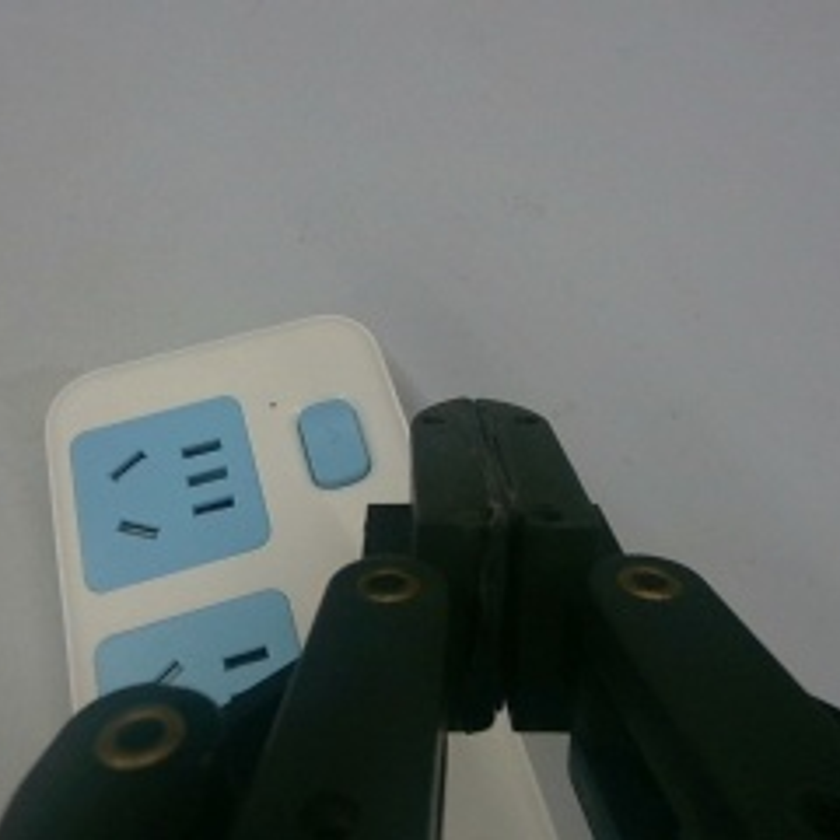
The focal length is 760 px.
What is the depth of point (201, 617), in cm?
13.2
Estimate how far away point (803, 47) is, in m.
0.249
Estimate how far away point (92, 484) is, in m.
0.144
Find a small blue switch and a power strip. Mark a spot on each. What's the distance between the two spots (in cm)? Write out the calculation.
Small blue switch: pixel (334, 435), depth ≈ 14.7 cm
Power strip: pixel (173, 509), depth ≈ 14.2 cm
Difference in the image plane ≈ 3.2 cm
Depth difference = 14.7 − 14.2 = 0.5 cm
Distance = √(difference in the image plane² + depth difference²) = √(3.2² + 0.5²) = 3.2 cm
